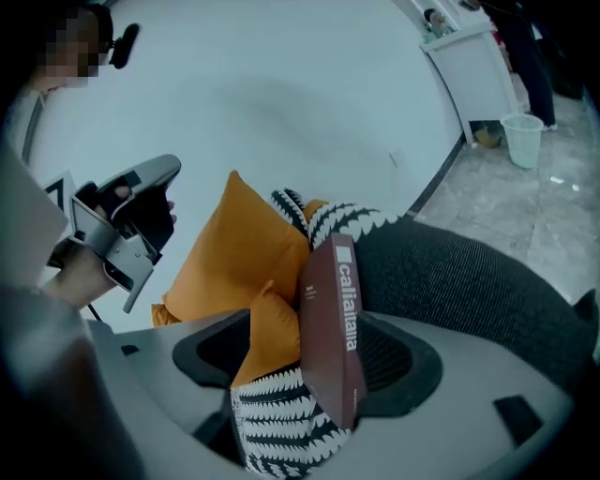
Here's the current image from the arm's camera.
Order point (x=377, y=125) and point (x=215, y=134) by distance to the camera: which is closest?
point (x=215, y=134)
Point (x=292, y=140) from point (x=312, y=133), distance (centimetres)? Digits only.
8
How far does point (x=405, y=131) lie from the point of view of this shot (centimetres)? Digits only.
50
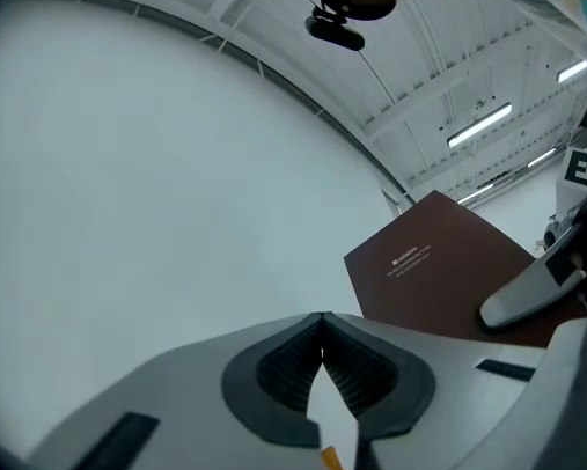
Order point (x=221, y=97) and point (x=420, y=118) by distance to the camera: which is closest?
point (x=221, y=97)
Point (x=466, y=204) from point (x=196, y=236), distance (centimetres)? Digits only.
624
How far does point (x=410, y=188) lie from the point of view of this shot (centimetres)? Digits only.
297
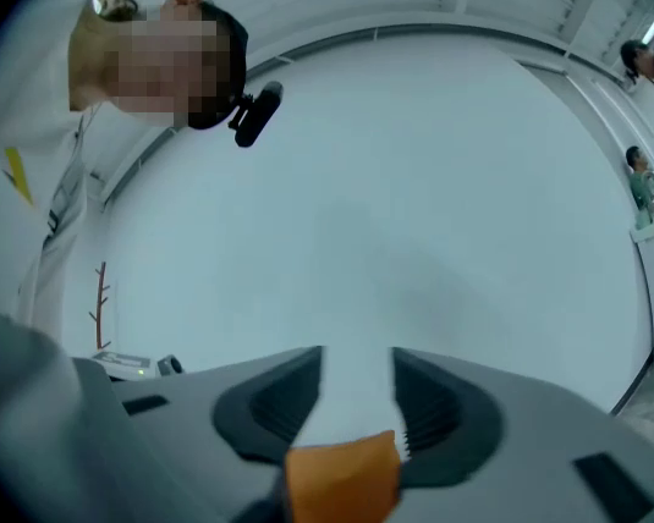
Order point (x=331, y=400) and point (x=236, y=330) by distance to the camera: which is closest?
point (x=331, y=400)
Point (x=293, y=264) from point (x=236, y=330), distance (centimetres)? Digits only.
32
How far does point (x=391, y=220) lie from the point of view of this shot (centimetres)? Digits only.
53
